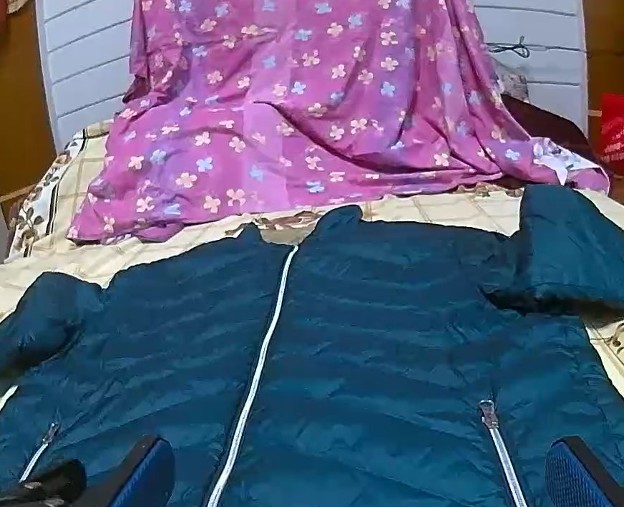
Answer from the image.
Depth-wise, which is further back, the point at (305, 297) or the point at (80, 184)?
point at (80, 184)
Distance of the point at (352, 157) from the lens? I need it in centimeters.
115.4
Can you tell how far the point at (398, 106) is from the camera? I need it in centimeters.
111.1
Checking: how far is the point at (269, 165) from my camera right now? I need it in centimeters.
105.9
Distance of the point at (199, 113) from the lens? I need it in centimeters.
105.0
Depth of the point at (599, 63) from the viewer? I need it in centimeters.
113.8
